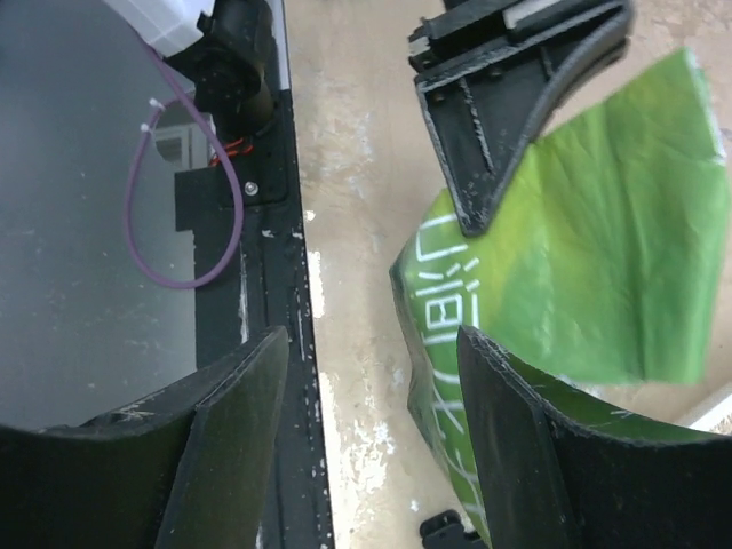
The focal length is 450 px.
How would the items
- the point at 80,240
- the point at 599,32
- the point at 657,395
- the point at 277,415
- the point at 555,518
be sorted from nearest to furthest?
1. the point at 555,518
2. the point at 277,415
3. the point at 599,32
4. the point at 657,395
5. the point at 80,240

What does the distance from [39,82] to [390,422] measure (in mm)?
538

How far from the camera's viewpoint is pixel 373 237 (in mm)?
441

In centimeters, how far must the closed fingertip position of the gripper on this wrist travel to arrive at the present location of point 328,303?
28.2

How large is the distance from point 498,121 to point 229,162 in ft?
0.97

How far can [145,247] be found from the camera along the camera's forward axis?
448mm

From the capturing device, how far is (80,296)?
1.440ft

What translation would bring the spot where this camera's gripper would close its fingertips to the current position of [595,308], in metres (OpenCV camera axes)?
(0.098, -0.006, 0.047)

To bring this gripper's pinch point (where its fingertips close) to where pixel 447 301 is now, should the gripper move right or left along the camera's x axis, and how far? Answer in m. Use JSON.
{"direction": "right", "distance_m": 0.039}

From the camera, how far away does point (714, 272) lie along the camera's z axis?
16.2cm

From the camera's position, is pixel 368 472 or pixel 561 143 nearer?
pixel 561 143

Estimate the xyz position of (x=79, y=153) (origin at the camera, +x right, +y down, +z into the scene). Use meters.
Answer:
(-0.318, -0.137, 0.478)

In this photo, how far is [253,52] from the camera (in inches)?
13.93

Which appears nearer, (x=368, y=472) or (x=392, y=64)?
(x=368, y=472)

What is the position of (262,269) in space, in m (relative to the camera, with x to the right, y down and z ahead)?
(-0.109, -0.012, 0.437)

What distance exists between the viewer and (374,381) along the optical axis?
40.8 cm

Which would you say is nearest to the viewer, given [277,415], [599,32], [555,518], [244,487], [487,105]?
[555,518]

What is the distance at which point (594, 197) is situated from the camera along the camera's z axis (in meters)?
0.20

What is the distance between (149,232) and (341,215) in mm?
195

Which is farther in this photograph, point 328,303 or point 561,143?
point 328,303

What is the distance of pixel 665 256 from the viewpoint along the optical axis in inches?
6.82

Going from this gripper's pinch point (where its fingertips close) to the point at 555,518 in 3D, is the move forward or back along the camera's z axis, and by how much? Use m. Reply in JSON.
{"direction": "back", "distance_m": 0.081}

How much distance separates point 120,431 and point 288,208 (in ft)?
1.32

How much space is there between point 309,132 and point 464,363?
1.299 feet

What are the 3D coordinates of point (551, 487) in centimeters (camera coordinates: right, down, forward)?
(2.8, 3.2, 7.0)

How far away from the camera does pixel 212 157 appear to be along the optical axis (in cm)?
46.5

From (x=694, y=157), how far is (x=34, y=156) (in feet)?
1.93
